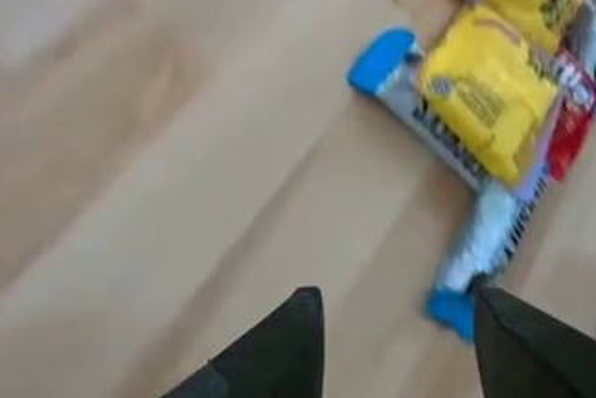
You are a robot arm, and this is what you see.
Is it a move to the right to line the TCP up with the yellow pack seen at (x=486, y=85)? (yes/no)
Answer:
Yes.
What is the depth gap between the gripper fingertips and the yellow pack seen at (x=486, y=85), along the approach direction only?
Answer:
Approximately 0.154 meters.
